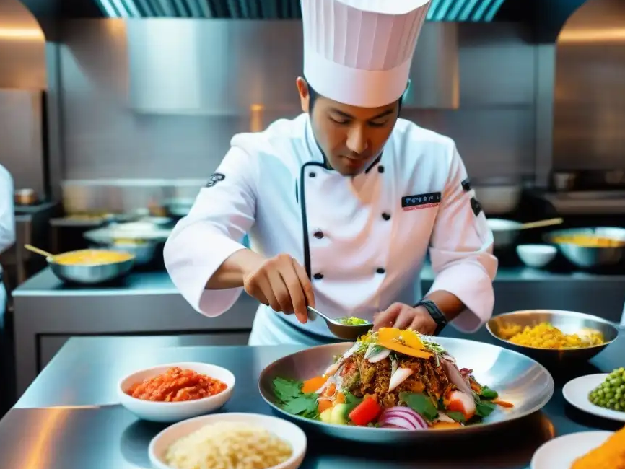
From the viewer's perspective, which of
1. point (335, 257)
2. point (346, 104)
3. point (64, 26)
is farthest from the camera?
point (64, 26)

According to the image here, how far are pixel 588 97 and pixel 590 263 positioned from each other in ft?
4.53

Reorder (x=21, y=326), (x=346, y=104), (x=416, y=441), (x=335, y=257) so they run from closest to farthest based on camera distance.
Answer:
(x=416, y=441)
(x=346, y=104)
(x=335, y=257)
(x=21, y=326)

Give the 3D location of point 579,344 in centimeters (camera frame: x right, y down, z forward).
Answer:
(70, 29, 189)

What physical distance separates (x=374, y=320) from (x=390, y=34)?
760 millimetres

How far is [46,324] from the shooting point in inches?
142

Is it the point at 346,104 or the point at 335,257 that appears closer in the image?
the point at 346,104

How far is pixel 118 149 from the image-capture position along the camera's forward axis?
15.7 feet

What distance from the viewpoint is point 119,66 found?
15.4 ft

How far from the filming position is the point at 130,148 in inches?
188

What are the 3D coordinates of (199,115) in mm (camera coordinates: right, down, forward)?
(-734, -773, 4753)

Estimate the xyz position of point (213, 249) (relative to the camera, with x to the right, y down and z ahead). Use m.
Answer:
(-0.28, 0.04, 2.07)

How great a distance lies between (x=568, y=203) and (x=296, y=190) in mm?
2493

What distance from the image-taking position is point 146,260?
409 cm

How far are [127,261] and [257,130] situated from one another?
1396 millimetres

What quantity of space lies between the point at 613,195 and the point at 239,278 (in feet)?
10.5

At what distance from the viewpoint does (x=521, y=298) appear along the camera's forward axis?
12.4 ft

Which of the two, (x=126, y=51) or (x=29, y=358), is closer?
(x=29, y=358)

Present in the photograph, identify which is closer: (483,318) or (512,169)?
(483,318)

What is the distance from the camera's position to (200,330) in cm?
370

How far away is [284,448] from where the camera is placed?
4.17 ft

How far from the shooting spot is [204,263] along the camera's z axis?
6.79ft

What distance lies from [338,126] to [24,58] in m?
3.50
